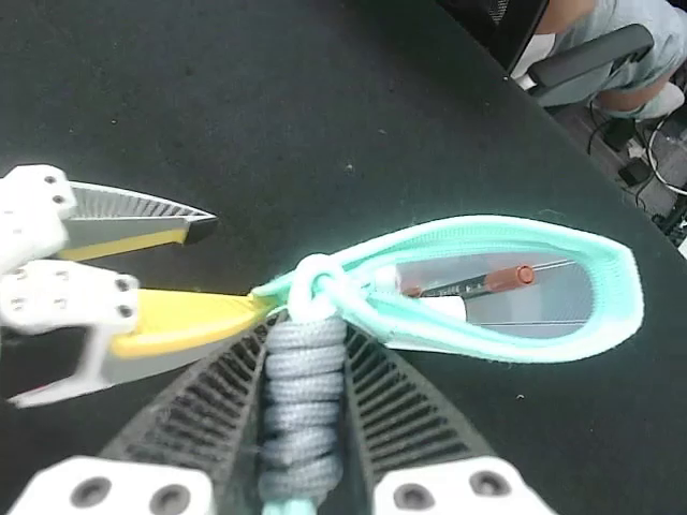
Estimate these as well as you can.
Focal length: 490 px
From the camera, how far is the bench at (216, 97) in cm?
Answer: approximately 40.8 centimeters
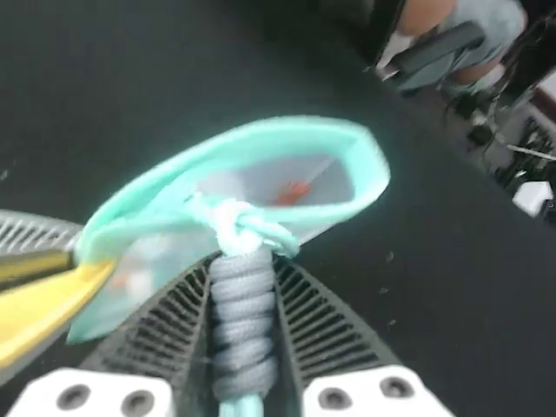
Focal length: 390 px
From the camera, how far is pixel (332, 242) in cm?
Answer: approximately 39.2 centimeters
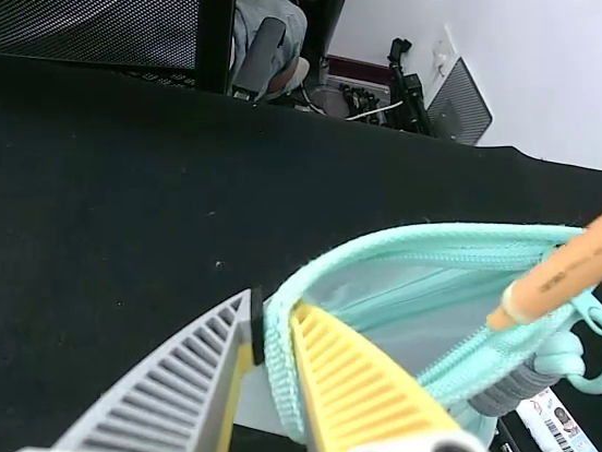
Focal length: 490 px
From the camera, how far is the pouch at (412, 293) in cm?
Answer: approximately 15.8 centimeters
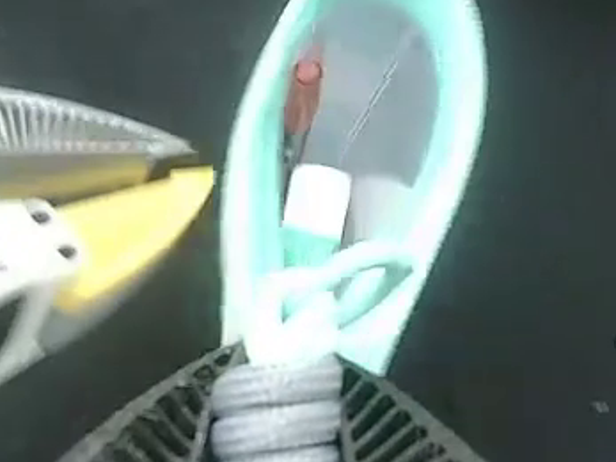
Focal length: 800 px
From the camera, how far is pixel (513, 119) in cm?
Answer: approximately 42.5 centimeters
